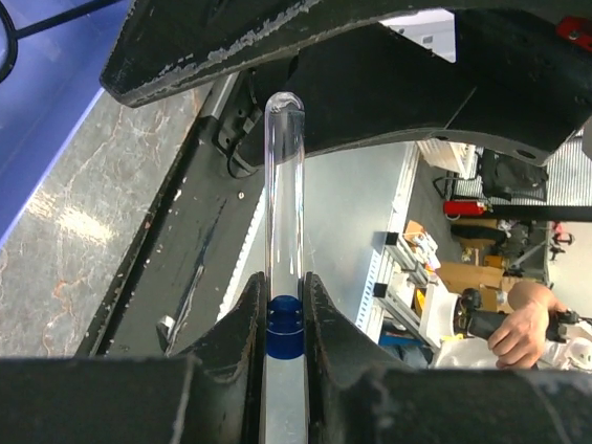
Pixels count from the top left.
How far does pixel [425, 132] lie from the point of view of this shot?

153 mm.

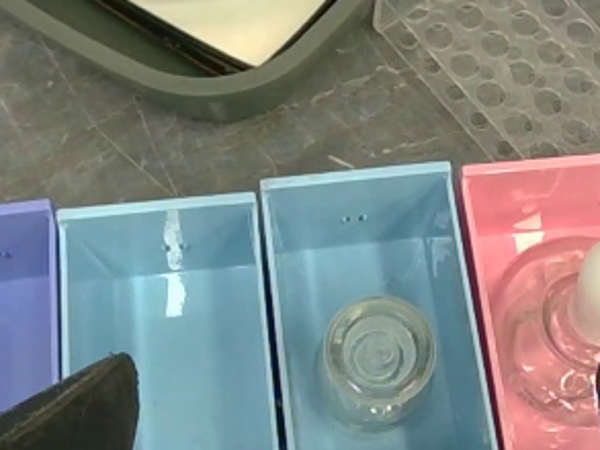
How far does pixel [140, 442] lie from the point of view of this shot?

349 mm.

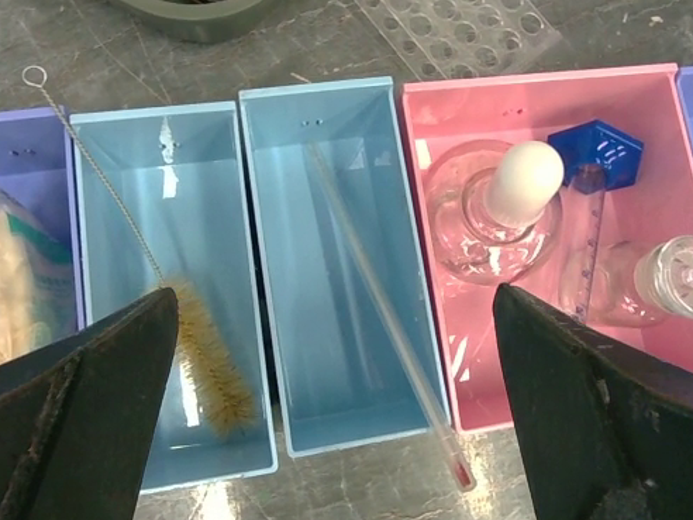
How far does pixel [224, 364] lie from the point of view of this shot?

283 mm.

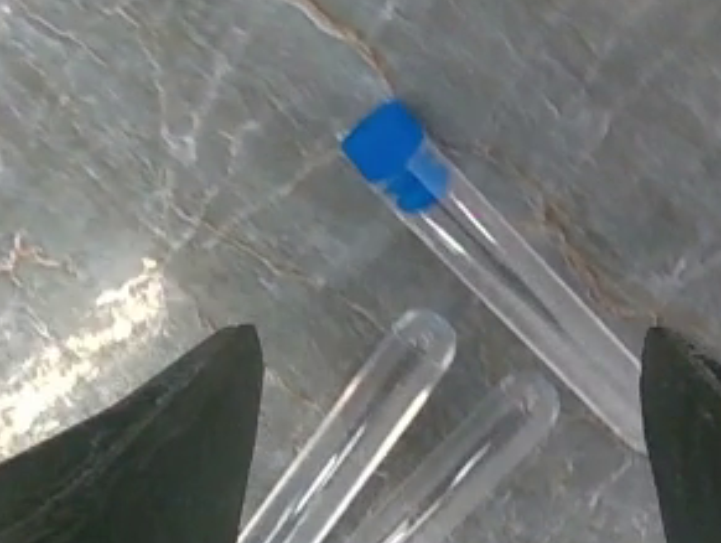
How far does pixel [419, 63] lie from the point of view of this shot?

165 mm.

